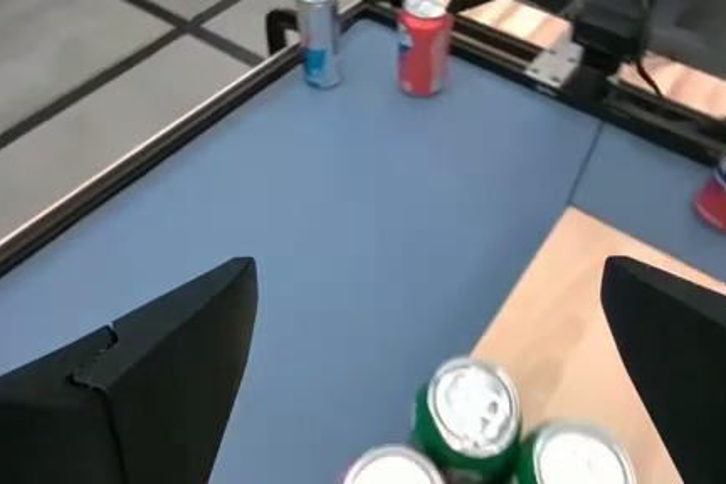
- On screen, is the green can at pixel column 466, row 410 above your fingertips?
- No.
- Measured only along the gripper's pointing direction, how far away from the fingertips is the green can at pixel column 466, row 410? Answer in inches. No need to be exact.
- 6 in.
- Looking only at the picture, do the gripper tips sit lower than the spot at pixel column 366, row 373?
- No.
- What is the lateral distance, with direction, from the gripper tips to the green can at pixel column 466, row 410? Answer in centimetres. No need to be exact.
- 4 cm to the right.
